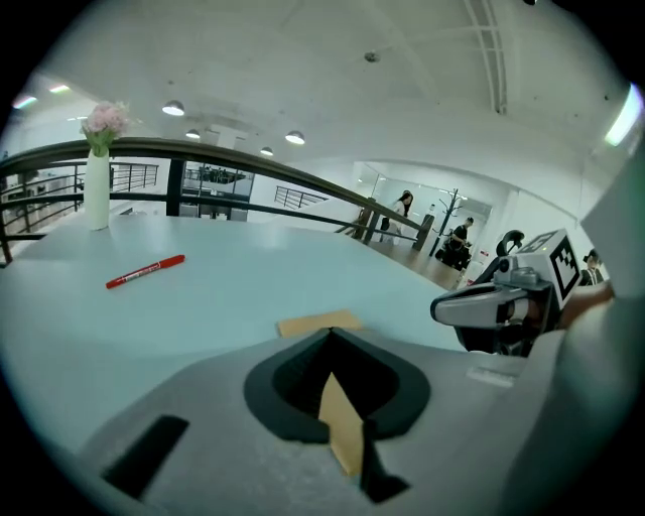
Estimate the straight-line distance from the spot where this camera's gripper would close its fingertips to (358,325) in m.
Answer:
0.124

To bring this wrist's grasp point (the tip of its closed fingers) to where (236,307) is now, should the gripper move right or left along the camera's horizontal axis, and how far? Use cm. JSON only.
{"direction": "left", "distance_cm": 13.4}

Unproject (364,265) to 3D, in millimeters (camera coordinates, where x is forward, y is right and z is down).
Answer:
(516, 126, 37)

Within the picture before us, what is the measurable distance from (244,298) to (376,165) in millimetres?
5391

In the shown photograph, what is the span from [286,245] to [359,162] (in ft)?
14.776

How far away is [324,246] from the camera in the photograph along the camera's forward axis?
58.4 centimetres

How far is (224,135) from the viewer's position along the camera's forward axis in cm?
408.4

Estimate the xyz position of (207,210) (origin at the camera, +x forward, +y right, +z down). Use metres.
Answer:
(5.802, -5.552, -2.060)

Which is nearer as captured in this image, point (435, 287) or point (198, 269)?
point (198, 269)

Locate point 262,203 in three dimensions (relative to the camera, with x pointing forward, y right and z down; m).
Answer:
(6.970, -3.214, -2.556)

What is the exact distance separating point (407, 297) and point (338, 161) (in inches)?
192.07

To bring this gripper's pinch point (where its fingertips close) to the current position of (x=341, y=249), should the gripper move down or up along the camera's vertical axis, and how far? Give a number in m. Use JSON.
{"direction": "up", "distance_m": 0.075}

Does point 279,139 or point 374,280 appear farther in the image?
point 279,139

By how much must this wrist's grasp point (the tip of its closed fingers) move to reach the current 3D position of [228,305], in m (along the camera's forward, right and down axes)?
(0.073, -0.146, 0.017)

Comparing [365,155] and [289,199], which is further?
[289,199]

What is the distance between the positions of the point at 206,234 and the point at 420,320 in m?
0.577

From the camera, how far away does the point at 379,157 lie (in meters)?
3.042

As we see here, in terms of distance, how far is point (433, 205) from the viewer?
2.323m

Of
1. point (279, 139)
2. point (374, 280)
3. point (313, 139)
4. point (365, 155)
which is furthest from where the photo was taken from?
point (279, 139)

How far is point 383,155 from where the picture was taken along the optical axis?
2.955 metres

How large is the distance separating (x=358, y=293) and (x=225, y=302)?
10.07 inches

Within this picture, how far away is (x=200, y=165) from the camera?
477.0cm

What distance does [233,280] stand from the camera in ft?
0.771

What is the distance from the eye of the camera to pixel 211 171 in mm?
5186

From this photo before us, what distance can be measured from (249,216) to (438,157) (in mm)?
7328

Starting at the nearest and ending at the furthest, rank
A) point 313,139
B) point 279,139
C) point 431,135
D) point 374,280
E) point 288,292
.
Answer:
point 288,292, point 374,280, point 431,135, point 313,139, point 279,139

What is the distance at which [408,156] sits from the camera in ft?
8.392
